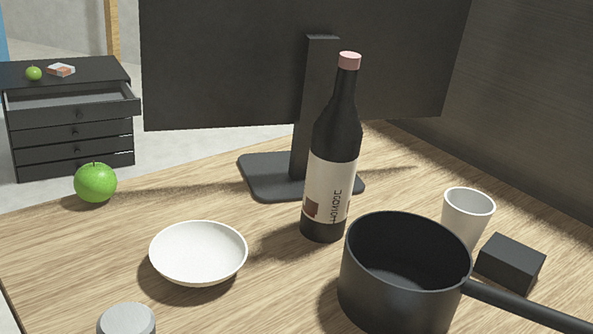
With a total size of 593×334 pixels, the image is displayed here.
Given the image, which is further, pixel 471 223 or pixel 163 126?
pixel 163 126

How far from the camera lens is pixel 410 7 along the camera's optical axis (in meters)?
0.899

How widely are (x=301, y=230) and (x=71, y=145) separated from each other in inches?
69.02

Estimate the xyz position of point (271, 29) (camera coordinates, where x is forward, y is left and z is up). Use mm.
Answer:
(835, 40, 222)

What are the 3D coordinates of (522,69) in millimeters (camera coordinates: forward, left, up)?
(986, -431, 186)

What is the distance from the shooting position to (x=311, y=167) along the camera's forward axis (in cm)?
78.5

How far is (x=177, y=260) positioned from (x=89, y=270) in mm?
121

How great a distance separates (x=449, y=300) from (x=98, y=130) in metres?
2.004

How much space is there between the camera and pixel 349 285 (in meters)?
0.681

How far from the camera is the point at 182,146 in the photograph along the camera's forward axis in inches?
106.16

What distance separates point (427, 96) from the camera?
101.0cm

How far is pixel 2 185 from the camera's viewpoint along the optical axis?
223.0 centimetres

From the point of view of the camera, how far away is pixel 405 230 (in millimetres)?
777

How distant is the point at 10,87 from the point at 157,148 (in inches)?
29.92

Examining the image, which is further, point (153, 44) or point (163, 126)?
point (163, 126)

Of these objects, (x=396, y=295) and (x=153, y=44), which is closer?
(x=396, y=295)

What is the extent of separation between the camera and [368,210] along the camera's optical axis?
930mm
